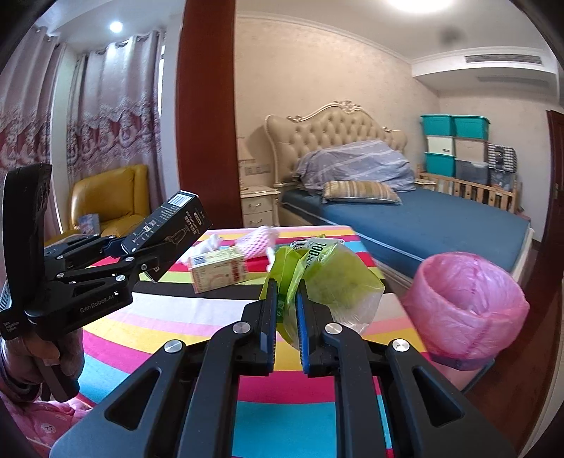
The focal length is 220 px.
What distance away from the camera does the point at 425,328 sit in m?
0.252

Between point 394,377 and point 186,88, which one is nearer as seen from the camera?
point 394,377

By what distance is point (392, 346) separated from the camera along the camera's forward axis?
62 mm

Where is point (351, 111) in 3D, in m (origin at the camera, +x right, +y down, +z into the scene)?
(0.784, -1.414, 2.155)

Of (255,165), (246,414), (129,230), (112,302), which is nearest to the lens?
(112,302)

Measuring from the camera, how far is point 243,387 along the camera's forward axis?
0.599 feet

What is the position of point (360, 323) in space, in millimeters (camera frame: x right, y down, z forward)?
(52, 61, 132)

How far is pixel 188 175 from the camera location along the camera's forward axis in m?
0.833

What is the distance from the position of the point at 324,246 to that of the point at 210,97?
35.97 inches

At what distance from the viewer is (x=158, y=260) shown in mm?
168

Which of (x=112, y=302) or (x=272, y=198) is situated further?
(x=272, y=198)

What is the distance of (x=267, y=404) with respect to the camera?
0.537 ft

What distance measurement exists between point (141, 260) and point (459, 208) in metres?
1.853

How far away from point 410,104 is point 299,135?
212.9cm

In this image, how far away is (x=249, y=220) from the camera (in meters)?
1.833

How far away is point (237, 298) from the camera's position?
1.102 feet

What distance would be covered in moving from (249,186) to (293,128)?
723 millimetres
